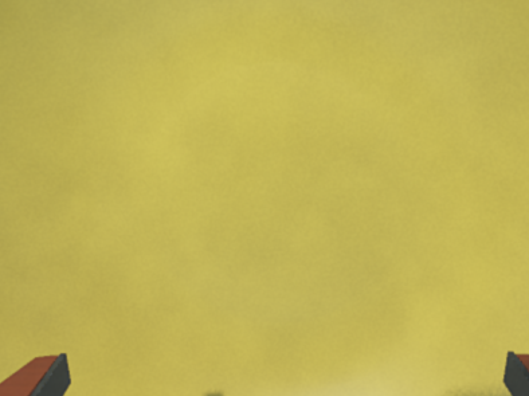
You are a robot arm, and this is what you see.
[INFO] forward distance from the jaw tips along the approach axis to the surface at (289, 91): 0.065 metres
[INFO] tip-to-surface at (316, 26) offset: right by 0.008 metres, up by 0.063 metres, forward by 0.065 metres
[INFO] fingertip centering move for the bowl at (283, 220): left by 0.000 metres, up by 0.009 metres
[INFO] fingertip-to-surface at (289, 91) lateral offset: right by 0.001 metres
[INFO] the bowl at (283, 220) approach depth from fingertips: 0.064 metres
